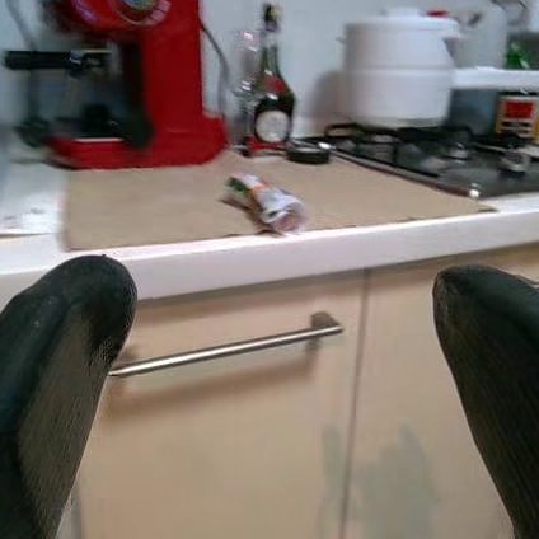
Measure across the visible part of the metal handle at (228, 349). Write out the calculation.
Actual size ≈ 20.0 cm
Edge pixels: (122, 377), (336, 321)
Size in pixels = √((336 - 122)² + (377 - 321)²) = 221 px
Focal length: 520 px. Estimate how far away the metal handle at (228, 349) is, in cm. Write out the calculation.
Depth = focal length · actual size / size in pixels = 520 · 20.0 / 221 = 47.1 cm
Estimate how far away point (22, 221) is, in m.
0.46
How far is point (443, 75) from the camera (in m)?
0.85
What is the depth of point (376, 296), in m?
0.51
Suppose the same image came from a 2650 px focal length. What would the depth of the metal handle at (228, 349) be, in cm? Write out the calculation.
Depth = focal length · actual size / size in pixels = 2650 · 20.0 / 221 = 239.8 cm
